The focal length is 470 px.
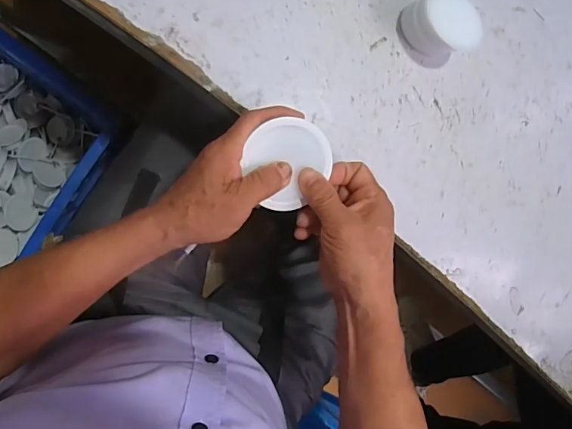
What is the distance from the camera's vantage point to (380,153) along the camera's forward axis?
0.423 metres

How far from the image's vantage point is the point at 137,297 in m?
0.453

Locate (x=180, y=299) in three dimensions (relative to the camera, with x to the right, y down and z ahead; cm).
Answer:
(-11.0, 8.7, 47.2)

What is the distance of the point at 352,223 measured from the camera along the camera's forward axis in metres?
0.343

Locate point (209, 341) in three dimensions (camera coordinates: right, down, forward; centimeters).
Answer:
(-6.5, 10.7, 38.1)

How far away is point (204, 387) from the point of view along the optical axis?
314mm

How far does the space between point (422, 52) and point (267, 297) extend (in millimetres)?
328

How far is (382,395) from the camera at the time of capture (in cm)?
35.4

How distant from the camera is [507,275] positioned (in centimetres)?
46.2

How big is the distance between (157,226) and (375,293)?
169 millimetres

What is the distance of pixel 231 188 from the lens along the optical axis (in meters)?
0.328

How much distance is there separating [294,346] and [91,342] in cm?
24.3

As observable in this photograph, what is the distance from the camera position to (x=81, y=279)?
30.9 centimetres

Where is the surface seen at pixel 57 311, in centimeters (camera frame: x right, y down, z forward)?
(-16.9, 6.9, 30.9)

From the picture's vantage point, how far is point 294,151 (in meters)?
0.352
